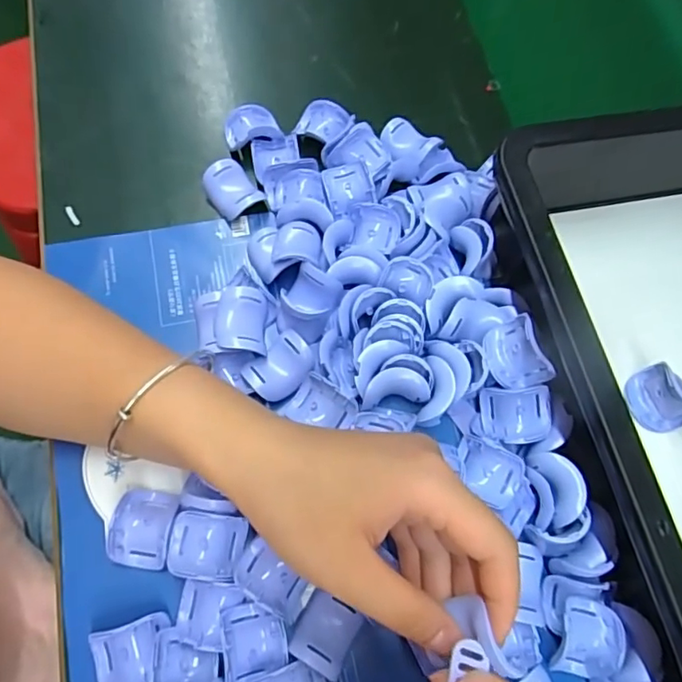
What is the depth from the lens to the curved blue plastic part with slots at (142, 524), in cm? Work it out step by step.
Edge pixels: (150, 489), (131, 567)
Physical size across the line of sight ≈ 4.1 cm
Size in pixels = √((150 − 131)² + (567 − 489)²) = 80 px
Focal length ≈ 550 px
Depth = focal length × physical size / size in pixels = 550 × 4.1 / 80 = 28.2 cm
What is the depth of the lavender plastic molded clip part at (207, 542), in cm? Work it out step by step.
Edge pixels: (168, 541), (242, 551)
Physical size across the line of sight ≈ 3.7 cm
Size in pixels = √((242 − 168)² + (551 − 541)²) = 75 px
Depth = focal length × physical size / size in pixels = 550 × 3.7 / 75 = 27.1 cm
